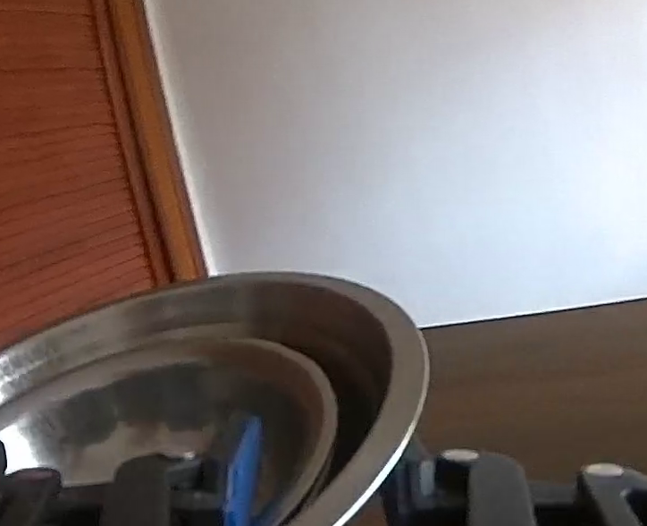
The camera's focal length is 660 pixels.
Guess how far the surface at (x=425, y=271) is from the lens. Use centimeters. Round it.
The depth is 219 cm.
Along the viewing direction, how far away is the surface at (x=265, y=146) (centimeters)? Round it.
232 cm, roughly.
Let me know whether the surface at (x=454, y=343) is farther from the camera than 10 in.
yep
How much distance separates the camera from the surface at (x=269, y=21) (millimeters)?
It's 2200 mm away.
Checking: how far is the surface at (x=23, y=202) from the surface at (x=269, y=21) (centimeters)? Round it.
The distance is about 135 cm.
